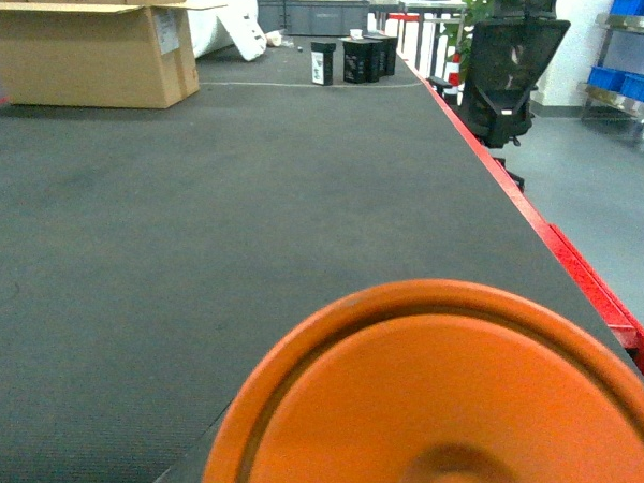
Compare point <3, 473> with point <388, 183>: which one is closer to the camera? point <3, 473>
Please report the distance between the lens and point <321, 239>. approximately 58.5 cm
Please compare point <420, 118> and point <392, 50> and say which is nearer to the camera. point <420, 118>
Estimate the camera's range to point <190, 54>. approximately 130.9 cm
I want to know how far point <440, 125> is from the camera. approximately 106.9 cm
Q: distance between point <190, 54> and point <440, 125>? approximately 77.6 cm
